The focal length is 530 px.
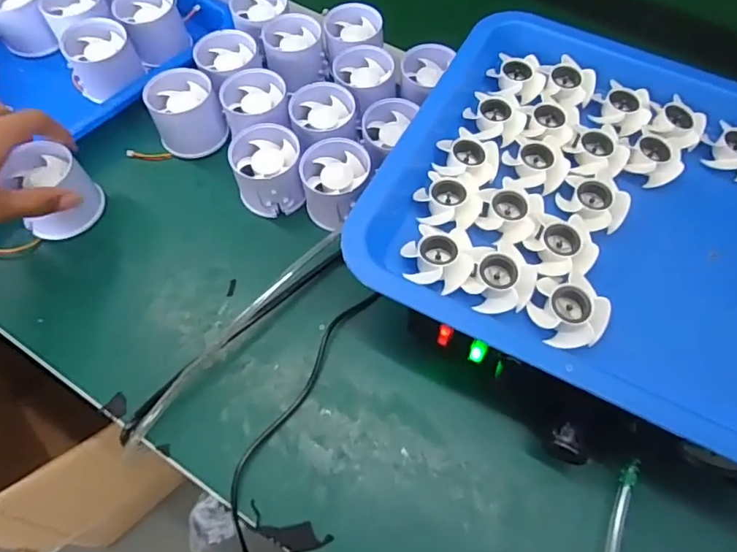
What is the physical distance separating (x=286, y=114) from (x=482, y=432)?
0.274 metres

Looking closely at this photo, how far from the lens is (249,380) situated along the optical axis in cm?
37.7

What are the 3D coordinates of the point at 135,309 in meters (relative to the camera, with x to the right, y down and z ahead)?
(-0.163, 0.021, 0.404)

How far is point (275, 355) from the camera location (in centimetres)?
38.4

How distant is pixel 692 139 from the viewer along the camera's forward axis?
0.351 m

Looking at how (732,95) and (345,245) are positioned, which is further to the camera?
(732,95)

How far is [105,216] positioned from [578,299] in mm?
357

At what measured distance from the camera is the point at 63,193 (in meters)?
0.389

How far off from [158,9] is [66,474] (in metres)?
0.549

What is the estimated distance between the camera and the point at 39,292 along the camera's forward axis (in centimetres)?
40.8

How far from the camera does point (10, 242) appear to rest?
0.432 meters

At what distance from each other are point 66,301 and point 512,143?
1.098 ft

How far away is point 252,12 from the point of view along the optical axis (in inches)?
19.01

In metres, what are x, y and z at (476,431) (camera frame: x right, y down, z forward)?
(0.072, 0.098, 0.356)

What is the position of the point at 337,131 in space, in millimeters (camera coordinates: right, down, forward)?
(-23, -116, 413)

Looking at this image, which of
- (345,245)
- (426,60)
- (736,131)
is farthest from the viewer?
(426,60)

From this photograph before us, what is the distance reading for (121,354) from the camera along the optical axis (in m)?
0.392

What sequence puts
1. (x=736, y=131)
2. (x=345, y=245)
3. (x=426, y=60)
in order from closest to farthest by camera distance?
(x=345, y=245) → (x=736, y=131) → (x=426, y=60)

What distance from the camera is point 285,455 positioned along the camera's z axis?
0.358 meters

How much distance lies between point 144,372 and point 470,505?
22.9 centimetres

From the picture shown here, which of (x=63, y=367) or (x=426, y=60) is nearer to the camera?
(x=63, y=367)

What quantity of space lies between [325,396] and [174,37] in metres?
0.363

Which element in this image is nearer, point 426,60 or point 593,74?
point 593,74
